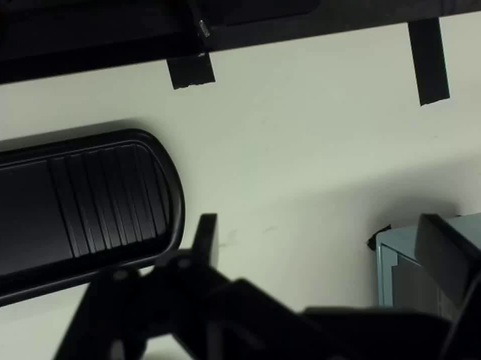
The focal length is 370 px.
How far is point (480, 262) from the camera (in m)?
0.121
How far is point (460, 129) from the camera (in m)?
0.527
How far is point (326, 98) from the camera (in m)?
0.468
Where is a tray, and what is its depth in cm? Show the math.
Pixel: (54, 209)
Opposite edges: (37, 146), (63, 289)
Span in the image = sqrt((63 - 37)^2 + (289 - 146)^2) = 145 px
Actual span ≈ 15.5 cm
Depth = focal length * actual span / span in the image = 370 * 15.5 / 145 = 39.6 cm
